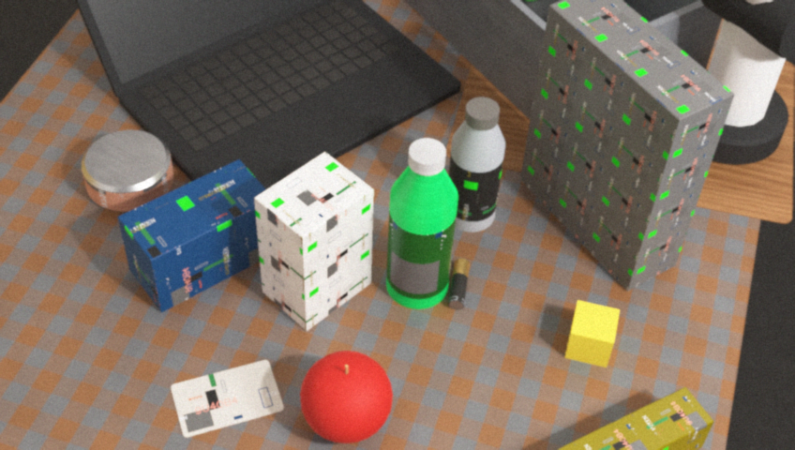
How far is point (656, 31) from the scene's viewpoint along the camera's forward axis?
3.157 feet

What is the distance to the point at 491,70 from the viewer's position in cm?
123.0

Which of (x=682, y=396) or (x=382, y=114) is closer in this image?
(x=682, y=396)

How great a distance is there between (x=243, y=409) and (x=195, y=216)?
0.573ft

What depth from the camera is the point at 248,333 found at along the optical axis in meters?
1.013

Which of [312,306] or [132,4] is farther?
[132,4]

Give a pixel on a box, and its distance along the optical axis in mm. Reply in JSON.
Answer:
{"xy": [315, 239], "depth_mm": 935}

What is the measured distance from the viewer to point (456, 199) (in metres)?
0.958

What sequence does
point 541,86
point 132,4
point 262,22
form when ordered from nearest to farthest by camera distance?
point 541,86 → point 132,4 → point 262,22

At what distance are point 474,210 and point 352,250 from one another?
146mm

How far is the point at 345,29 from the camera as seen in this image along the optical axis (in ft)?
4.178

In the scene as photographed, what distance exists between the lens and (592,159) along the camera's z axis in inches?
40.15

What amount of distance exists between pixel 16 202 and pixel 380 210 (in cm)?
35.3

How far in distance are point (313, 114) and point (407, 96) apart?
0.103m

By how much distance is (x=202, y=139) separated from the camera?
115.2 cm

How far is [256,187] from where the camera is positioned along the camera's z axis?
102.7cm

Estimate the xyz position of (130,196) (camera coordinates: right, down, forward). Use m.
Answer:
(-0.253, -0.027, 1.081)

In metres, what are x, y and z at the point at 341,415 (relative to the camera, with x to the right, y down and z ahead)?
(-0.044, 0.150, 0.896)

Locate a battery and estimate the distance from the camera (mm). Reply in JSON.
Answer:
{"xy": [458, 284], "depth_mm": 1039}
